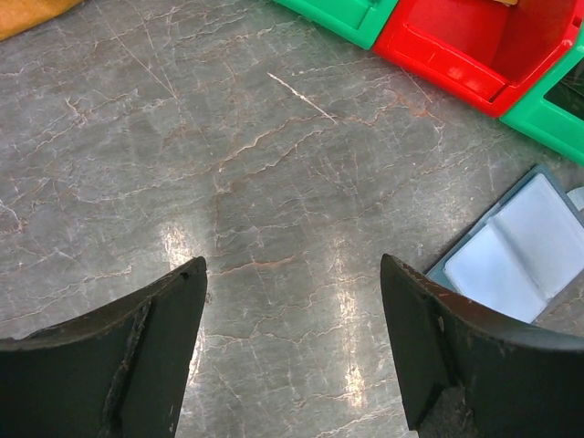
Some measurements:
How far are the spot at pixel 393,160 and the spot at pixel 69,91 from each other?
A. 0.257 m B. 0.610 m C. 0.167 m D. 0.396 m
A
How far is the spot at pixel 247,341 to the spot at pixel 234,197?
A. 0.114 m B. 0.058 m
A
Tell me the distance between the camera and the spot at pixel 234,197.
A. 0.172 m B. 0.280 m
B
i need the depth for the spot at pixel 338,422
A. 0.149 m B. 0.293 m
B
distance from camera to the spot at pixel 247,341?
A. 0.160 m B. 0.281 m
B
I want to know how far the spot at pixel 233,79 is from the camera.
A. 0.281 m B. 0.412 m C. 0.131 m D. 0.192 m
A
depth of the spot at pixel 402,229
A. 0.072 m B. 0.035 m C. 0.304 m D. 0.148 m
C
